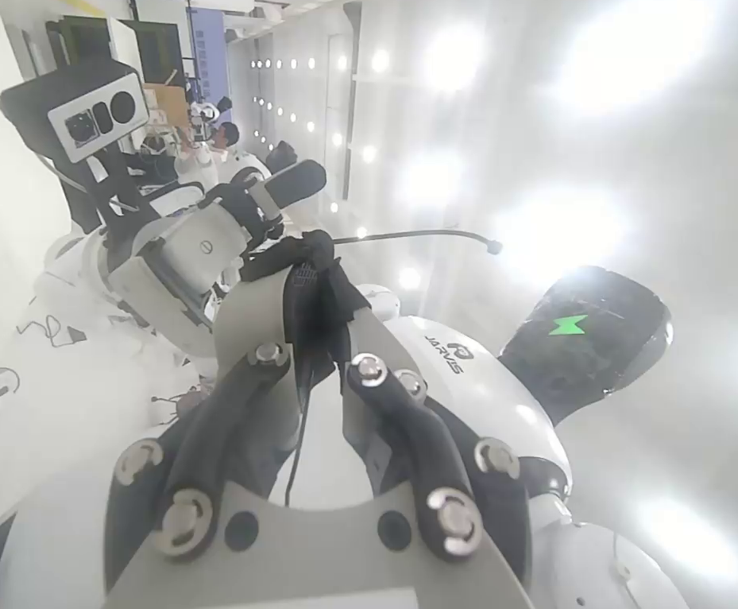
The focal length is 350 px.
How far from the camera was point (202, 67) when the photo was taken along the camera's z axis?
4.846 meters

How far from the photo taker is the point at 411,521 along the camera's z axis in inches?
2.73

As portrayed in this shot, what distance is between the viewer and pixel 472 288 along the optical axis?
12.189 feet

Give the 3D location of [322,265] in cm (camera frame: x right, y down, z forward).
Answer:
(-1.9, -1.5, 13.1)

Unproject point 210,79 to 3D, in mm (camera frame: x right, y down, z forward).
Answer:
(-2484, -3527, 5010)

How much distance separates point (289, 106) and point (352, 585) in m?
7.572

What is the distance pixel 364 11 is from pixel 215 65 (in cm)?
240.8

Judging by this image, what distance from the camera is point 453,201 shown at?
11.197 ft

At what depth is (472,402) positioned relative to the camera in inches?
16.82

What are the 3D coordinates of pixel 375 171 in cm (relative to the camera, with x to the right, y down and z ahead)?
(6.0, -196.7, 508.1)

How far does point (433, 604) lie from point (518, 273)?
10.124ft

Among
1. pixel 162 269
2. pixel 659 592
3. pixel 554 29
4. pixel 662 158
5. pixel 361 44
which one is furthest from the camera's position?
pixel 361 44

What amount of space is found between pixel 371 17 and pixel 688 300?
14.763ft

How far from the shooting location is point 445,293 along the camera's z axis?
4.179 m

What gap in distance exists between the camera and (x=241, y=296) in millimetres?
118

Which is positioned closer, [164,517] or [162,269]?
[164,517]

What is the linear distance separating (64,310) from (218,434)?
29.2 cm

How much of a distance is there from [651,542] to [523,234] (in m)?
2.011

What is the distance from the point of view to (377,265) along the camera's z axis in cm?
553.4

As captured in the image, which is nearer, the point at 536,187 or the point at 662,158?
the point at 662,158

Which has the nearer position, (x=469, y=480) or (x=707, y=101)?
(x=469, y=480)

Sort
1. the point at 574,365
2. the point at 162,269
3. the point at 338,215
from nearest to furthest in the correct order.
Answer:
1. the point at 162,269
2. the point at 574,365
3. the point at 338,215

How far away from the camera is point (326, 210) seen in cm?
658.9
